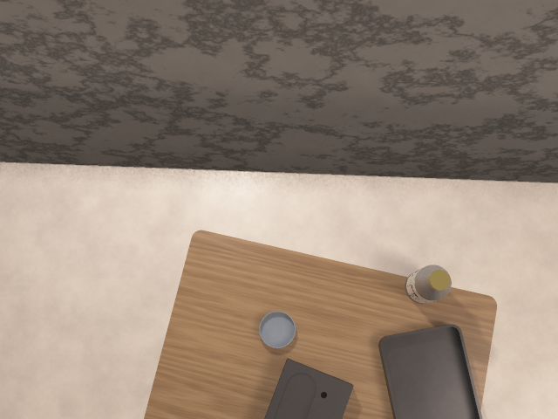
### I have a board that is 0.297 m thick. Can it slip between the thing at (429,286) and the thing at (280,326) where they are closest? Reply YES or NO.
NO

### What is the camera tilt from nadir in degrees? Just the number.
12

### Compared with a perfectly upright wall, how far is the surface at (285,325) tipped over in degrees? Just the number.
90

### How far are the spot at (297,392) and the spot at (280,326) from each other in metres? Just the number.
0.111

